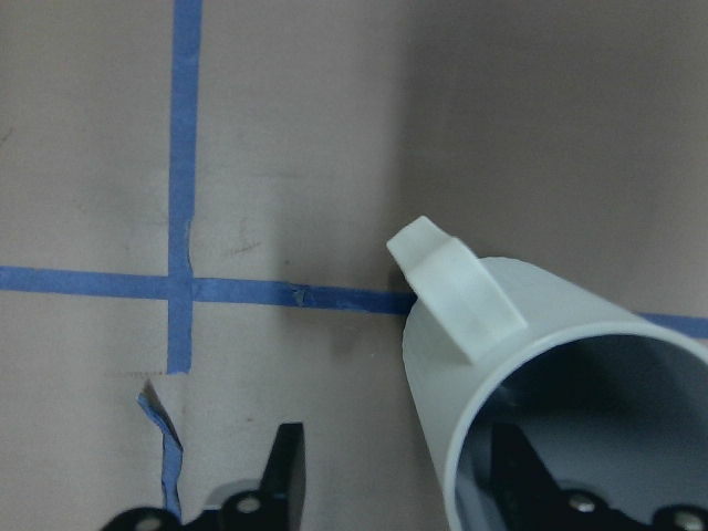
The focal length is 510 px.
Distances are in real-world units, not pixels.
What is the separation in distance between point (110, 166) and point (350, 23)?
4.22 inches

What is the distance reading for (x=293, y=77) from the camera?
19.6 centimetres

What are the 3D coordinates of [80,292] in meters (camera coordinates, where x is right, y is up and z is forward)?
(-0.113, -0.010, 0.209)

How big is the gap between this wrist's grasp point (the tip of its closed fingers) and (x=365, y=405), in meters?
0.07

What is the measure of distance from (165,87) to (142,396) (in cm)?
12.8

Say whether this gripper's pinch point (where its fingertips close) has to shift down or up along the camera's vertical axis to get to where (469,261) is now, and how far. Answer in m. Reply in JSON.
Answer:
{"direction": "up", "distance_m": 0.059}

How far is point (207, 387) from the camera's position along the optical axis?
222 mm

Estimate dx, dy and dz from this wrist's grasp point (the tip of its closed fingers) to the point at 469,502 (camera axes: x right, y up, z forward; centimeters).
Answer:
(2.4, -1.8, 0.4)

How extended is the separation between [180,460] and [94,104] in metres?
0.15

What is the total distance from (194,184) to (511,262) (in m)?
0.13

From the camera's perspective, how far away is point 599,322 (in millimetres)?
127

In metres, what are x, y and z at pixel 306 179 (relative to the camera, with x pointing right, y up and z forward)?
(-0.020, 0.035, 0.205)

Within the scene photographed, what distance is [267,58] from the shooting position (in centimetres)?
19.4

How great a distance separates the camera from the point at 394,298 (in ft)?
0.71

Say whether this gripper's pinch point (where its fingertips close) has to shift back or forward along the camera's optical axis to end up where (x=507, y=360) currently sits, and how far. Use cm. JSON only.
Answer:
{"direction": "back", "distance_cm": 3.5}

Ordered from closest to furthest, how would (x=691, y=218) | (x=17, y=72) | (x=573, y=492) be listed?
(x=573, y=492), (x=17, y=72), (x=691, y=218)

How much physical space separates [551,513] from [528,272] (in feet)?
0.35

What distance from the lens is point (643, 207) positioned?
0.22 meters

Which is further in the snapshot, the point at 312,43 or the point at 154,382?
the point at 154,382

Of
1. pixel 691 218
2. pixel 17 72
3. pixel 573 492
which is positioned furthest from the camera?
pixel 691 218

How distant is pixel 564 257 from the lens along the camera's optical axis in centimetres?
21.9

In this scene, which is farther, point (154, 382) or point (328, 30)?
point (154, 382)

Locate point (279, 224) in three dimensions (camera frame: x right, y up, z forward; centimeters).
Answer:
(-3.1, 1.8, 20.8)

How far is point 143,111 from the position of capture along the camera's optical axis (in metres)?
0.20

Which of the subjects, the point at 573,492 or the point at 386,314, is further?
the point at 386,314

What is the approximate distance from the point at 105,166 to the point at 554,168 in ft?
0.59

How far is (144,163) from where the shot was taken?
0.655 ft
